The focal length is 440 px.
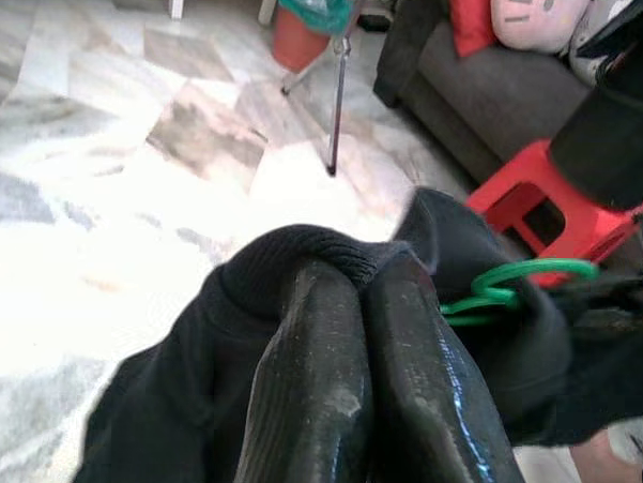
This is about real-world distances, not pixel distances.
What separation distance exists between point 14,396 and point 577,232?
1.141 m

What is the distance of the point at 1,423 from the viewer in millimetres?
649

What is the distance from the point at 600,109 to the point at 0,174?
4.074 feet

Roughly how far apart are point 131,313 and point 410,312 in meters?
0.853

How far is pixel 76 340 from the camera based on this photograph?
2.485ft

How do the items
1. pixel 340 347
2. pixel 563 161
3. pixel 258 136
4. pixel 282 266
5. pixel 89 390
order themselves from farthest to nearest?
pixel 258 136 > pixel 563 161 > pixel 89 390 > pixel 282 266 > pixel 340 347

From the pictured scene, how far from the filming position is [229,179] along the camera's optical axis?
1.130 metres

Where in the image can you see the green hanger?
(508, 290)

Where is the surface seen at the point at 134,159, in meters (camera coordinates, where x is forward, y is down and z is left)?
(1.050, -0.201, 0.457)

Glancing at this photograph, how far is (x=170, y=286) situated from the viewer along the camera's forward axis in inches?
34.77

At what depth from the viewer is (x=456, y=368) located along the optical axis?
2.37 inches

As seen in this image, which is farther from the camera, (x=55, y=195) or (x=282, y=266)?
(x=55, y=195)

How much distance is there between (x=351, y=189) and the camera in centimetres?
130.6

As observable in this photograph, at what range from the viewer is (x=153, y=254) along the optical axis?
91.3cm

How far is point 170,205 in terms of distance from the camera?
100.5 cm

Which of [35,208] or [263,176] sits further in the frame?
[263,176]

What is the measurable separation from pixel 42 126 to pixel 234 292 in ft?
3.715

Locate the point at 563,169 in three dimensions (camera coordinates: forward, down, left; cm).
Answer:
(96.1, -16.1, -54.5)
